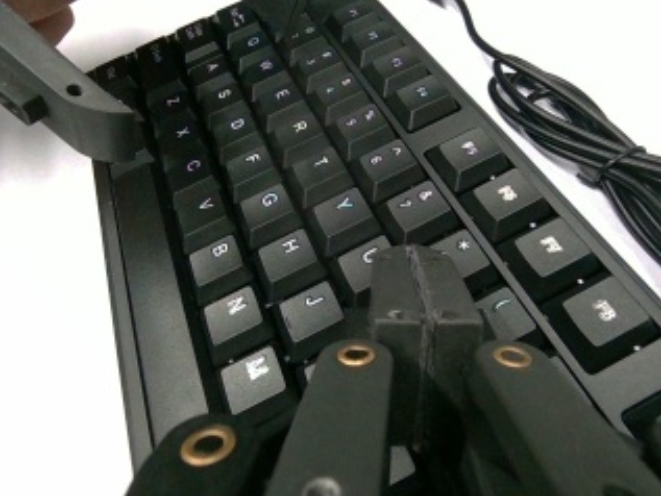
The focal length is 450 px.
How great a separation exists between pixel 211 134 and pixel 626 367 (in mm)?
143

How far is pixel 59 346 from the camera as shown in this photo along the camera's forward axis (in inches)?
5.93

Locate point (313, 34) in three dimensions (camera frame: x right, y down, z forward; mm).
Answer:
(-6, -83, 177)

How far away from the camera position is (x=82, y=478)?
126 mm

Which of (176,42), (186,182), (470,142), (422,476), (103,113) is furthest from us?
(176,42)

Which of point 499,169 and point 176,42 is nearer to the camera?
point 499,169

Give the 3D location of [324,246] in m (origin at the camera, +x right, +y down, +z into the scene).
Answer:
(-0.001, 0.000, 0.127)

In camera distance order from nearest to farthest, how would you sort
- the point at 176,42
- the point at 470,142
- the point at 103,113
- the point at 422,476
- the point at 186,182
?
the point at 422,476 < the point at 103,113 < the point at 470,142 < the point at 186,182 < the point at 176,42

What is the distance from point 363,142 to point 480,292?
61 mm

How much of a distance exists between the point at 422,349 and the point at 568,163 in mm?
107

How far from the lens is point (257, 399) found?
108 mm

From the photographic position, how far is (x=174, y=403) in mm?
114

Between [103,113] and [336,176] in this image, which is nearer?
[103,113]

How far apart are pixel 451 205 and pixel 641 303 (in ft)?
0.17

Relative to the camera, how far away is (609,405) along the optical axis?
0.09m

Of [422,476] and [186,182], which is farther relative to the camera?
[186,182]

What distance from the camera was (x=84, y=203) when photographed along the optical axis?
0.18 metres

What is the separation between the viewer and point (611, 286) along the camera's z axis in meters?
0.10

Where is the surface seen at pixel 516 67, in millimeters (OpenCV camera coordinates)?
(66, -64, 155)

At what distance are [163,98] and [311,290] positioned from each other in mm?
109

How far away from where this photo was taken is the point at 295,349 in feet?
0.37

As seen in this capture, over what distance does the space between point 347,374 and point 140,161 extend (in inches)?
5.22

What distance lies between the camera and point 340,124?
14.7cm
